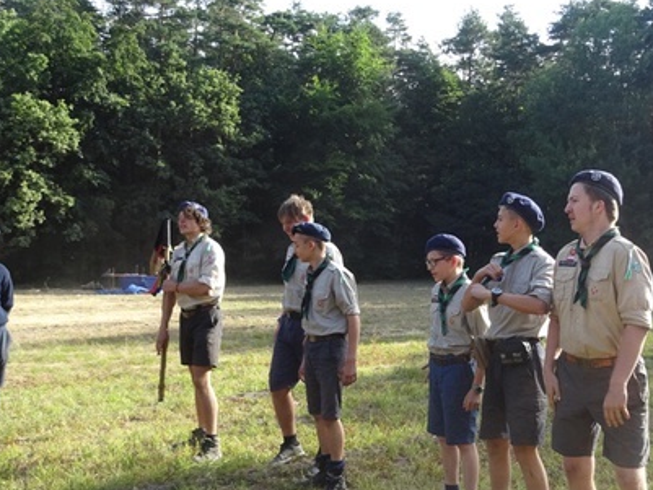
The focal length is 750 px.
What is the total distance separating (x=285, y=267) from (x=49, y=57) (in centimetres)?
3306

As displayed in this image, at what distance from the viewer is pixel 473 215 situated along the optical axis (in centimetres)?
4166

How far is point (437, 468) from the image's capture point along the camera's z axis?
560 cm

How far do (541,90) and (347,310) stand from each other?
37135 mm

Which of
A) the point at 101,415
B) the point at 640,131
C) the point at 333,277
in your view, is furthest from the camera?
the point at 640,131

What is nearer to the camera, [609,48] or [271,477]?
[271,477]

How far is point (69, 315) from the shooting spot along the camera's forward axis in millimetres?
19284

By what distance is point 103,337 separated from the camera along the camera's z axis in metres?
14.1

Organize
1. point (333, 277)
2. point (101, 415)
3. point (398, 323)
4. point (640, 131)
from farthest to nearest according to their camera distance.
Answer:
point (640, 131)
point (398, 323)
point (101, 415)
point (333, 277)

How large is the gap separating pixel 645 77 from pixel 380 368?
108 ft

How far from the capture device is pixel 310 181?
4112 cm

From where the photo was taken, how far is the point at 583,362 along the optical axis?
3580mm

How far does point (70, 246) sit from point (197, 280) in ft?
109

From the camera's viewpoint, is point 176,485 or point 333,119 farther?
point 333,119

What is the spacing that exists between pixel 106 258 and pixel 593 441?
36284 mm

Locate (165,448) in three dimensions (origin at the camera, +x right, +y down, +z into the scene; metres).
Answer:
(-1.32, 1.68, 6.25)

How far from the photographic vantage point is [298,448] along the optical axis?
19.8 ft

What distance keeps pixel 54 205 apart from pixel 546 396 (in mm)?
33933

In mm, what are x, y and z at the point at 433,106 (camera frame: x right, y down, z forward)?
(6611, -8428, 46316)

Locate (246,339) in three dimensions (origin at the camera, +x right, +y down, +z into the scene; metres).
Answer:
(-1.42, 1.70, 13.62)

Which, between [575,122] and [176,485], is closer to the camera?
[176,485]

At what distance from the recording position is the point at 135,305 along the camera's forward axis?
73.8 ft

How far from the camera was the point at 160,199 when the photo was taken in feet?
124
